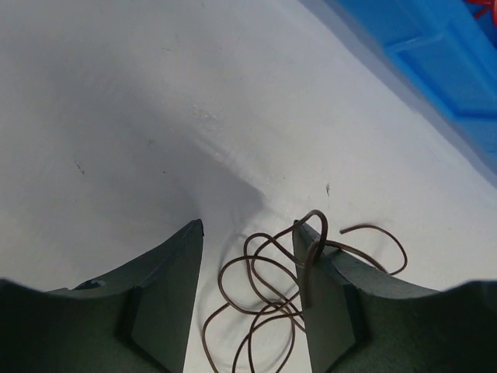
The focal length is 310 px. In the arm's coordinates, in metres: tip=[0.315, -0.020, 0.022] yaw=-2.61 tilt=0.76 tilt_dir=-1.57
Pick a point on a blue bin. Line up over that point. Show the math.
Blue bin: at (443, 48)
Spot straight below the gripper: (237, 218)
Error right in the image ~ 0.074 m
Error up in the image ~ 0.080 m
Image right, in the arm's axes = (cos(yaw), sin(yaw)) = (cos(-2.61), sin(-2.61)) = (-0.862, -0.507)
Image up, in the arm's axes = (-sin(yaw), cos(yaw)) = (0.507, -0.862)
Move = error right * image right + error up * image up = 0.074 * (-0.862, -0.507) + 0.080 * (0.507, -0.862) = (-0.023, -0.106) m
Goal = tip + move = (0.315, -0.020) + (-0.023, -0.106) = (0.292, -0.126) m
Length of the move = sqrt((-0.023)**2 + (-0.106)**2) = 0.108 m
Lined up before moving (within 0.02 m)? 0.108 >= 0.02, so no
